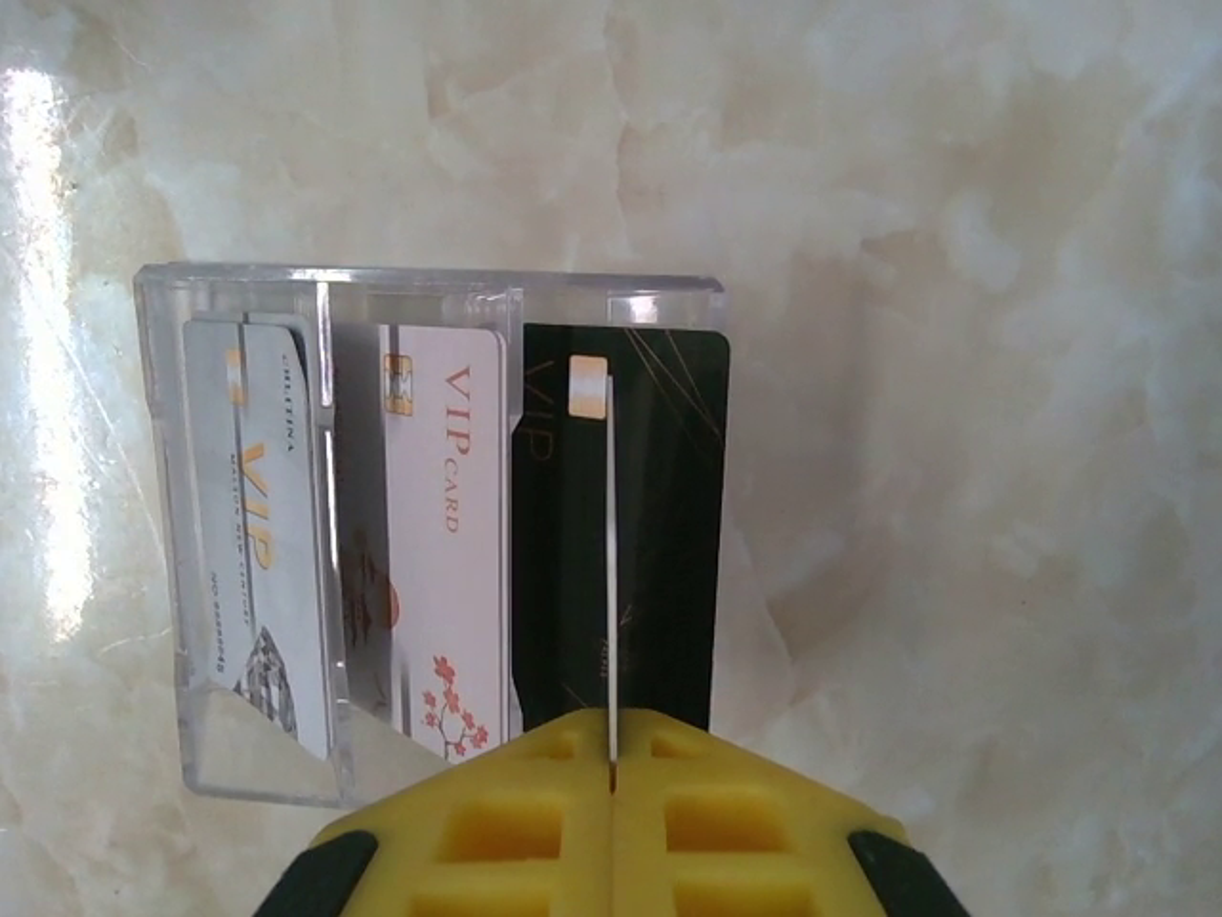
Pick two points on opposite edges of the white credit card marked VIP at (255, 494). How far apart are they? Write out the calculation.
Physical span ≈ 8.5 cm
Edge pixels: (243, 325), (273, 721)
Apparent span = sqrt((273 - 243)^2 + (721 - 325)^2) = 397 px
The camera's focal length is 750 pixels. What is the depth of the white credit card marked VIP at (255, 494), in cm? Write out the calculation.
Distance from the camera = focal length * physical span / apparent span = 750 * 8.5 / 397 = 16.1 cm
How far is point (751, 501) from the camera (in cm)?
19.4
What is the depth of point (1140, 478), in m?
0.20
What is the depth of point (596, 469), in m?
0.14
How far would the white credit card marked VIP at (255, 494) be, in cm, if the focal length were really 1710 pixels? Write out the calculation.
Distance from the camera = focal length * physical span / apparent span = 1710 * 8.5 / 397 = 36.6 cm
